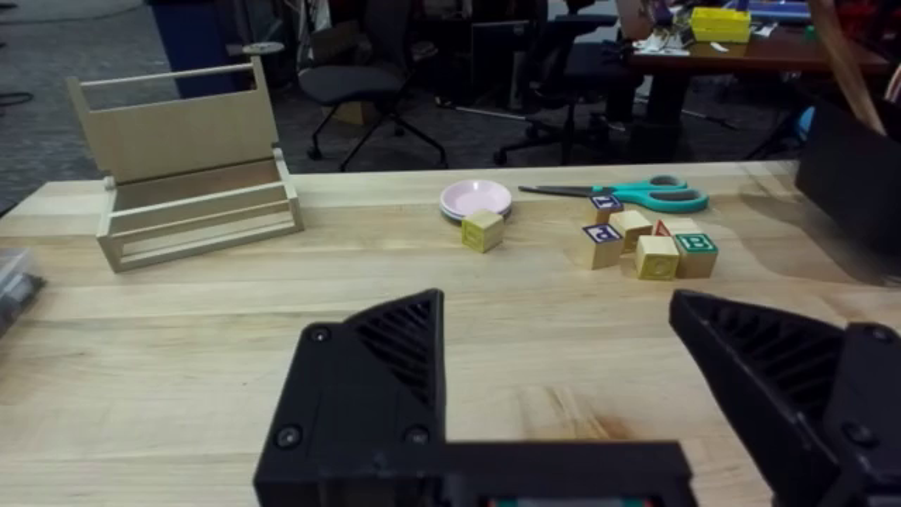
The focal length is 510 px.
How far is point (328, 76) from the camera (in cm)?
255.9
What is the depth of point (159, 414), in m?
0.36
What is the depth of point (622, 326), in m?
0.43
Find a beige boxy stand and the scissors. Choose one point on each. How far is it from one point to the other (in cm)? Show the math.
Beige boxy stand: pixel (240, 209), depth ~ 55.6 cm
Scissors: pixel (665, 195), depth ~ 58.9 cm
Difference across the image ~ 47.6 cm
Depth difference = 58.9 - 55.6 = 3.3 cm
Straight-line distance = sqrt(difference across the image**2 + depth difference**2) = sqrt(47.6**2 + 3.3**2) = 47.7 cm
